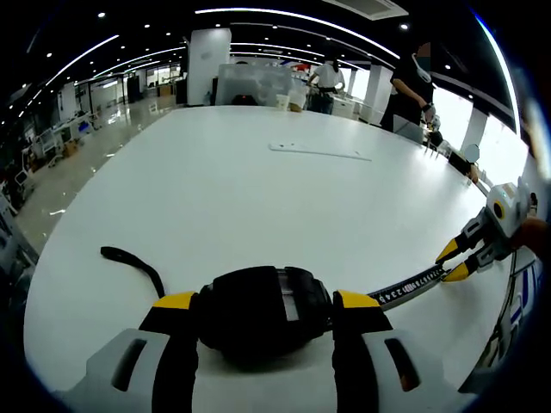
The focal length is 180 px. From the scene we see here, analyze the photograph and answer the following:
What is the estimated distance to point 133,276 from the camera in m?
0.15

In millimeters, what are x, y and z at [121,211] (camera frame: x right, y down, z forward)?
(-244, 3, 222)

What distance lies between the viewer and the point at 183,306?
0.262 feet

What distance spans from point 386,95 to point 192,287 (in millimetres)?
6464

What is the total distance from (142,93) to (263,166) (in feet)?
19.56

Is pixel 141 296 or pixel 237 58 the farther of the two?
pixel 237 58

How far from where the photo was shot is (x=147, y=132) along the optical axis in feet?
1.65

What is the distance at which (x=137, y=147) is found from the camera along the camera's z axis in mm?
407

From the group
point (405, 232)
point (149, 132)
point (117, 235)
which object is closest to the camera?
point (117, 235)

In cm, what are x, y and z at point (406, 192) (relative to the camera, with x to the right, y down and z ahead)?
(34.6, -4.4, 36.9)

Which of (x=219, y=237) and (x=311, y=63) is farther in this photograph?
(x=311, y=63)

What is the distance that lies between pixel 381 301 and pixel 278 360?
0.12 meters

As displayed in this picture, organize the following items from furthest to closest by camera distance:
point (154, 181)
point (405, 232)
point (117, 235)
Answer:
point (154, 181)
point (405, 232)
point (117, 235)

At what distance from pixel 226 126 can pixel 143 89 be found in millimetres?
5693

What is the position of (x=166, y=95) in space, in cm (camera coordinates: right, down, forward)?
(-312.0, -338.8, 395.5)

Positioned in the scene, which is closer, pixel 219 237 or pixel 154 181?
pixel 219 237

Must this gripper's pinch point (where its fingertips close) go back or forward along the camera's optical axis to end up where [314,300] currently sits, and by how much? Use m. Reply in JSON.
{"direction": "back", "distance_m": 0.036}

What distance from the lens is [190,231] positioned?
0.22 meters

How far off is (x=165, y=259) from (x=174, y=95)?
5.89 meters

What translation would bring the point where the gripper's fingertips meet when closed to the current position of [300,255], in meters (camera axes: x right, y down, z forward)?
(0.031, -0.004, 0.091)

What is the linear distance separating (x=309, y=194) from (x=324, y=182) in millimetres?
57

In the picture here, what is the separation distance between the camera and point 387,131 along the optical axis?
3.504 feet

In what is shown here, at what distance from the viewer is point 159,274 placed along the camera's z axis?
6.45 inches

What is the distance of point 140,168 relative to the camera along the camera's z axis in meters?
0.32

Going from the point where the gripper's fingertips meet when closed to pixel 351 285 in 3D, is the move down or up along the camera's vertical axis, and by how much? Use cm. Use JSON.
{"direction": "down", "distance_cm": 2.8}

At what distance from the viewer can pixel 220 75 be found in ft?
2.78

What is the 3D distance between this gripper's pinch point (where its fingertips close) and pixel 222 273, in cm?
8.4
